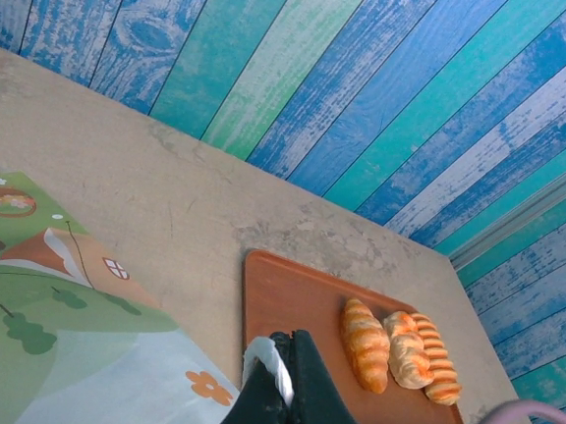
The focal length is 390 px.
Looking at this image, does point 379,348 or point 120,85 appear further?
point 120,85

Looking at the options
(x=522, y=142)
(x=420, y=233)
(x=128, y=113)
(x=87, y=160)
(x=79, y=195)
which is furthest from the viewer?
(x=420, y=233)

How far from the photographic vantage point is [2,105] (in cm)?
46.1

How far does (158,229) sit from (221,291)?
0.111 metres

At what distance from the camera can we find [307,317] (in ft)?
1.737

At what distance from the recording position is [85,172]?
0.470 m

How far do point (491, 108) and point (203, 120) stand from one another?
53.4cm

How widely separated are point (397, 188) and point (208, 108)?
0.435m

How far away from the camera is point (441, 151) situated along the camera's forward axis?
0.777m

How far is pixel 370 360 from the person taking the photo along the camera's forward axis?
500mm

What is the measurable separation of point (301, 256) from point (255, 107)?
0.264 metres

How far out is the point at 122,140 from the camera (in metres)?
0.545

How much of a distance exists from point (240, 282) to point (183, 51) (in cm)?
35.4

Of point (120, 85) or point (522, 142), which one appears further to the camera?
point (522, 142)

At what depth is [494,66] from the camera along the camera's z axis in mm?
659

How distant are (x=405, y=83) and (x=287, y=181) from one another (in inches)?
11.07

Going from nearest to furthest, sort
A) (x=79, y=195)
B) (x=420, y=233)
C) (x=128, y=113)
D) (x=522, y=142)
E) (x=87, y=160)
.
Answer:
(x=79, y=195), (x=87, y=160), (x=128, y=113), (x=522, y=142), (x=420, y=233)

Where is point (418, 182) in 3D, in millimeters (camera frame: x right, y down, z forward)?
(292, -65, 827)

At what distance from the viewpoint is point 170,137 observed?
24.26 inches

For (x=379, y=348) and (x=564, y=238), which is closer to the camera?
(x=379, y=348)

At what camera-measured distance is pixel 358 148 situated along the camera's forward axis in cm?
74.5

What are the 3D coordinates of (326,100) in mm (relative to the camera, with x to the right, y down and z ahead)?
(76, -193, 667)

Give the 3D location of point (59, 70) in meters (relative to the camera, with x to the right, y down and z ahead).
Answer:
(-0.331, -0.211, 0.570)
